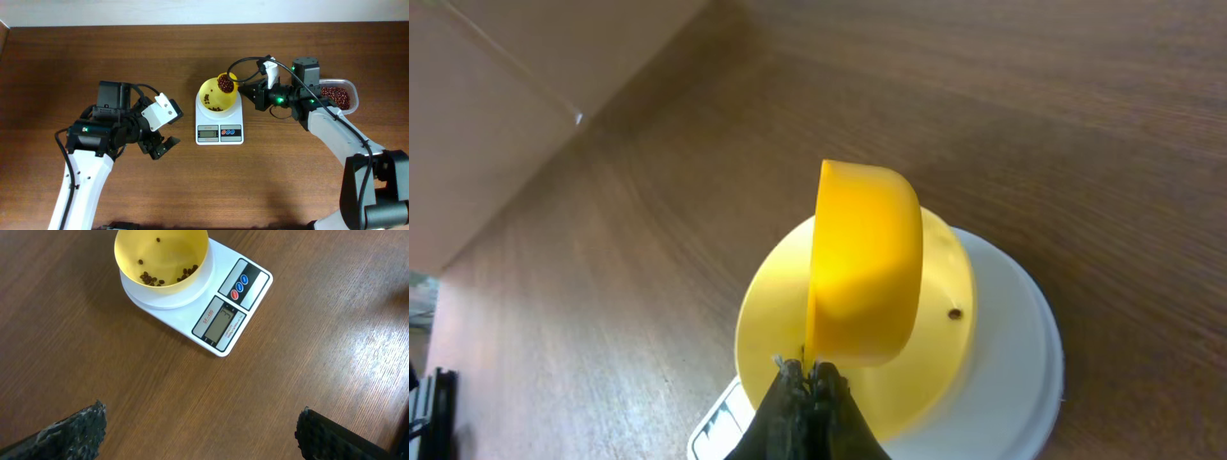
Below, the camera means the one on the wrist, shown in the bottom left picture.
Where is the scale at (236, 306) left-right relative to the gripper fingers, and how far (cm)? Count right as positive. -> 4.7
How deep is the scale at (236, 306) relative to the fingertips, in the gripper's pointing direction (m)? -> 0.232
